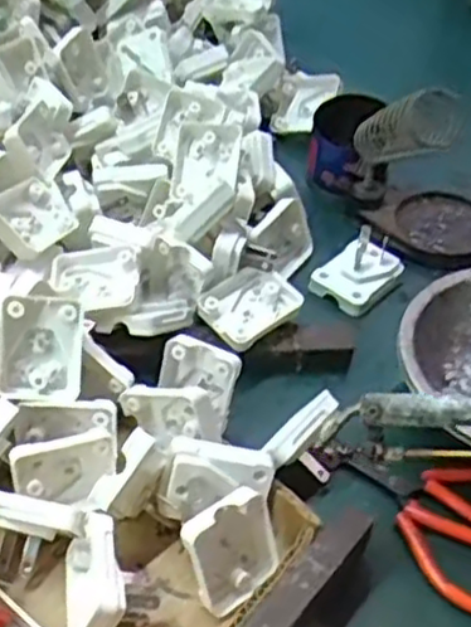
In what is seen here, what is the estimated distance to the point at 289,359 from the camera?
0.447 m

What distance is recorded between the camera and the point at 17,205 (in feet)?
1.507

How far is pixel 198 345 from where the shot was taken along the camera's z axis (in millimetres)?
408

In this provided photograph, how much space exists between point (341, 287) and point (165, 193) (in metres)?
0.118

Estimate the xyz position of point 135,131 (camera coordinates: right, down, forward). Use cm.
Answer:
(-6.4, -11.2, 52.8)

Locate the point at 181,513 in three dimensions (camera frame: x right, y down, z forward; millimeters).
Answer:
(-24, 88, 354)

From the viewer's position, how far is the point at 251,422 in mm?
443

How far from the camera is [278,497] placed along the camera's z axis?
0.363 metres

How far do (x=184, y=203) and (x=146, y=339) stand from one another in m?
0.100

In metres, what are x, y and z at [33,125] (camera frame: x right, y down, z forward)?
(-0.126, -0.115, 0.517)

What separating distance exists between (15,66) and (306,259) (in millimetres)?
238

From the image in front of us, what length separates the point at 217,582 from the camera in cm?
34.3

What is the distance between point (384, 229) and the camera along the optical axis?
0.520m

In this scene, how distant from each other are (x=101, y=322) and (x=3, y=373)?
7.3 centimetres

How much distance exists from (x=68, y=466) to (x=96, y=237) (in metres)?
0.144

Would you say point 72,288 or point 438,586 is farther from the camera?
point 72,288

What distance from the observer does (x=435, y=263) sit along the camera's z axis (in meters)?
0.508

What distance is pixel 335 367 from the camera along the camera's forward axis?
1.479 feet

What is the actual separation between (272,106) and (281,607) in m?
0.384
